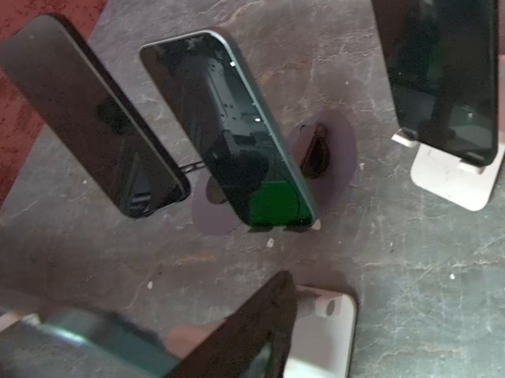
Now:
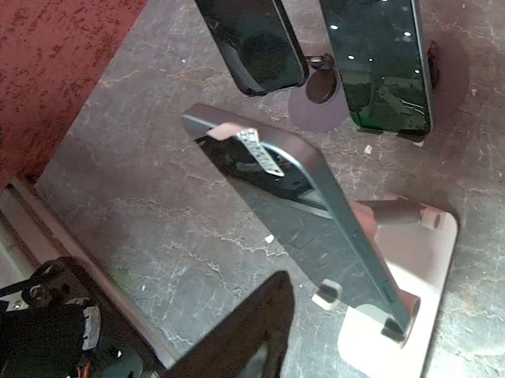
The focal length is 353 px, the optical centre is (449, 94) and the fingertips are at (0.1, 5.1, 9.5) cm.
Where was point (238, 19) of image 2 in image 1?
[106, 147]
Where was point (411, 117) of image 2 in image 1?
[294, 208]
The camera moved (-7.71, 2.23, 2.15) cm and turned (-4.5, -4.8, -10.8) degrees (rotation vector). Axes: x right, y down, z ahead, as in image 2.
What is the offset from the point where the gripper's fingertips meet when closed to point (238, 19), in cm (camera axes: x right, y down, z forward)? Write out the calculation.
Match in image 1: (106, 147)
Lens distortion: small
With the camera's turn undone = (106, 147) rotated by (4.5, 4.8, 10.8) degrees = (159, 59)
Parallax in x = 159 - 238 = -79 px
Pixels from centre = 159 - 449 = -290 px
Depth = (focal length * move right - pixels from centre * move ahead) / parallax = (353 * (-7.71) - (-290) * 2.15) / (-79) = (-2721.63 - (-623.5)) / (-79) = -2098.13 / (-79) = 26.6 cm
Right of the camera ≈ -15.9 cm
Down from the camera ≈ -5.3 cm
From the fingertips = (right, down, depth) - fingertips = (-15.9, -5.3, 26.6) - (0.1, 5.1, 9.5) = (-16.0, -10.4, 17.1) cm
Between the fingers? no
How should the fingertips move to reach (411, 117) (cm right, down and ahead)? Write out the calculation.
Match in image 1: (294, 208)
Lens distortion: small
With the camera's turn undone = (294, 208) rotated by (4.5, 4.8, 10.8) degrees = (316, 148)
Parallax in x = 316 - 411 = -95 px
Pixels from centre = 316 - 449 = -133 px
Depth = (focal length * move right - pixels from centre * move ahead) / parallax = (353 * (-7.71) - (-133) * 2.15) / (-95) = (-2721.63 - (-285.95)) / (-95) = -2435.68 / (-95) = 25.6 cm
Right of the camera ≈ -2.8 cm
Down from the camera ≈ 1.5 cm
From the fingertips = (right, down, depth) - fingertips = (-2.8, 1.5, 25.6) - (0.1, 5.1, 9.5) = (-2.9, -3.6, 16.1) cm
Between the fingers? no
